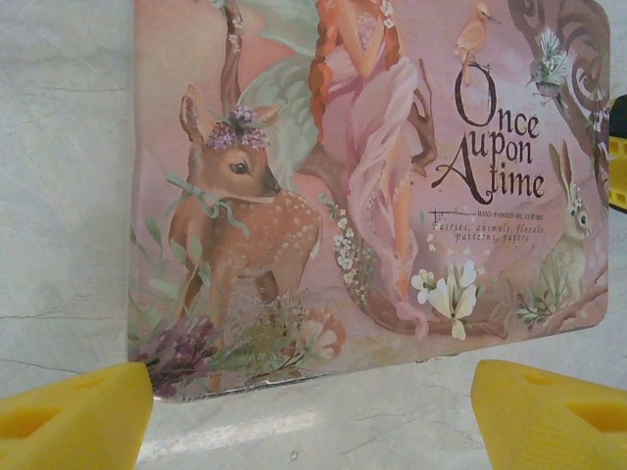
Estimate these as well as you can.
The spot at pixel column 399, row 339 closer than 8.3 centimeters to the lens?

No.

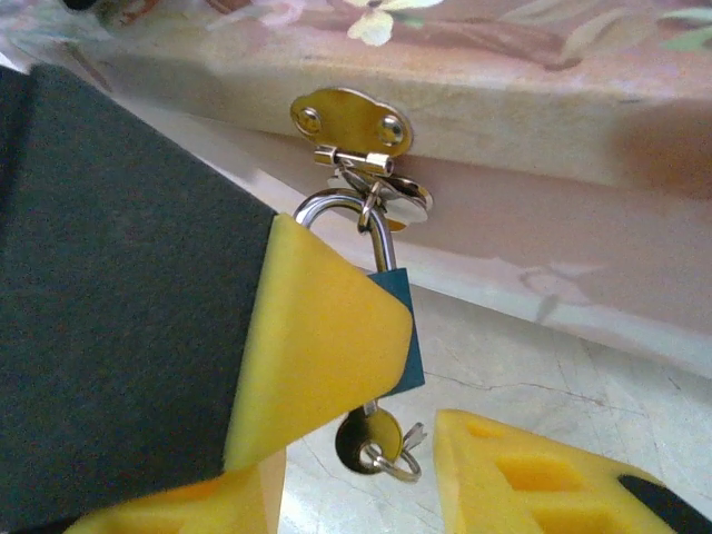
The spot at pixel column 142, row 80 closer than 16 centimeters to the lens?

Yes.

